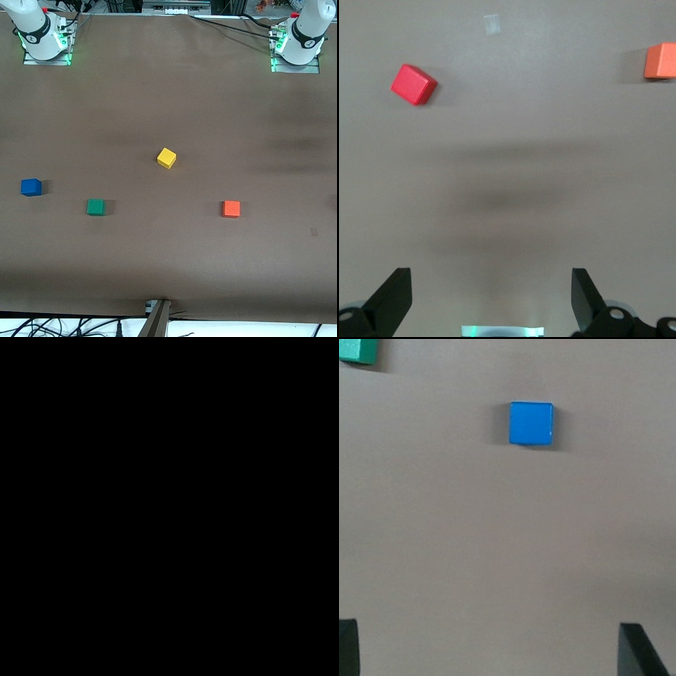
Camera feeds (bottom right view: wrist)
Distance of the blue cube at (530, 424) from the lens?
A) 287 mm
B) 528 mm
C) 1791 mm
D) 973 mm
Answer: B
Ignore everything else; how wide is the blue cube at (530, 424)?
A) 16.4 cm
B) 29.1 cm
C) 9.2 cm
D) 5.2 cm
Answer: D
